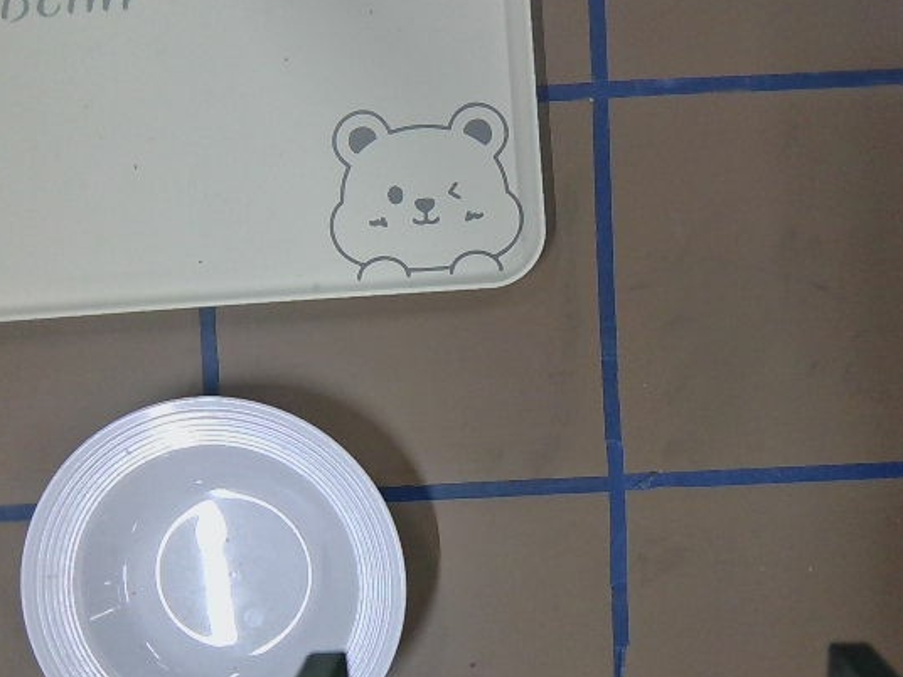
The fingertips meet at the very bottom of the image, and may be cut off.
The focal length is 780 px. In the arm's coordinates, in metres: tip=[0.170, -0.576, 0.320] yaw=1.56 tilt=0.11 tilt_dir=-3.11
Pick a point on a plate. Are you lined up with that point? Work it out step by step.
Plate: pixel (213, 543)
Where the gripper would land: (551, 487)
Offset right in the picture ≈ -0.207 m
Offset up in the picture ≈ -0.030 m
Picture right, in the arm's axes = (cos(yaw), sin(yaw)) = (cos(1.56), sin(1.56)) = (0.011, 1.000)
Picture up, in the arm's axes = (-sin(yaw), cos(yaw)) = (-1.000, 0.011)
Move = offset right × picture right + offset up × picture up = -0.207 × (0.011, 1.000) + (-0.030) × (-1.000, 0.011) = (0.028, -0.207) m
Target = tip + move = (0.170, -0.576) + (0.028, -0.207) = (0.198, -0.783) m
Length of the move = √(0.028² + (-0.207)²) = 0.209 m
Lined up (within 0.02 m)? 0.209 ≥ 0.02, so no
